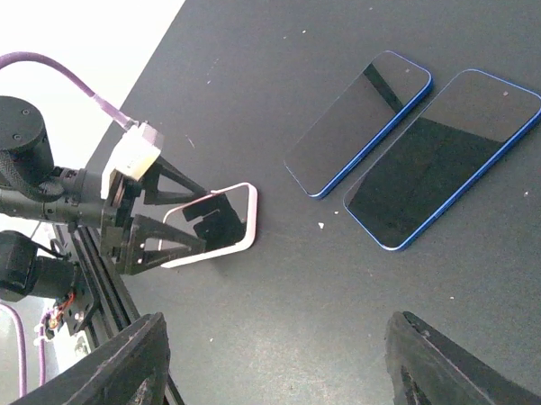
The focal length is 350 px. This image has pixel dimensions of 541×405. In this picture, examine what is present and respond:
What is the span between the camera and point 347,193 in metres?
0.31

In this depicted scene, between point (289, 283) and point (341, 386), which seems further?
point (289, 283)

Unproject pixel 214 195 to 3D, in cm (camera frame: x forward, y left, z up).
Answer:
(42.3, 6.7, 0.8)

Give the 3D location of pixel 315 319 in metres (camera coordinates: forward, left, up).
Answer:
(0.290, -0.037, -0.097)

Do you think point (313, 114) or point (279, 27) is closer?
point (313, 114)

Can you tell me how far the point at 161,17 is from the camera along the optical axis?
0.77m

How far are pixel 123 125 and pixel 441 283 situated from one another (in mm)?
305

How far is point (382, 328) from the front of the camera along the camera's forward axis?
0.836 feet

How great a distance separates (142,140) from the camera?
31.4 cm

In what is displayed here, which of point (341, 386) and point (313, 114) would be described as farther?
point (313, 114)

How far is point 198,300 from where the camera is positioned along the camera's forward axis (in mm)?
385

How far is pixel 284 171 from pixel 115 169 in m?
0.17

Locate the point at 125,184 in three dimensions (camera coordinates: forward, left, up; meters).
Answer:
(0.348, 0.144, 0.018)

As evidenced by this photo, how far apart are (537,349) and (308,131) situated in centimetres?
25.4

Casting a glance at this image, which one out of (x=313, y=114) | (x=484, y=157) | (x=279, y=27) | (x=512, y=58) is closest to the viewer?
(x=484, y=157)

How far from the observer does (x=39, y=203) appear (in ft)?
1.08

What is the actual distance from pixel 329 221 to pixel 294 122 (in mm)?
130

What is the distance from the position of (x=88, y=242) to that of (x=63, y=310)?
115 millimetres

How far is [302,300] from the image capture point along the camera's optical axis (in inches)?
11.98

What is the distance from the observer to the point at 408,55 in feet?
1.07

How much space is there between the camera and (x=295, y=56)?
0.43m

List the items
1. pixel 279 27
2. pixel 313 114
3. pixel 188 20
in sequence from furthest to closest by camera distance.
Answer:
pixel 188 20, pixel 279 27, pixel 313 114

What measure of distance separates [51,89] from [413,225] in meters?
0.75
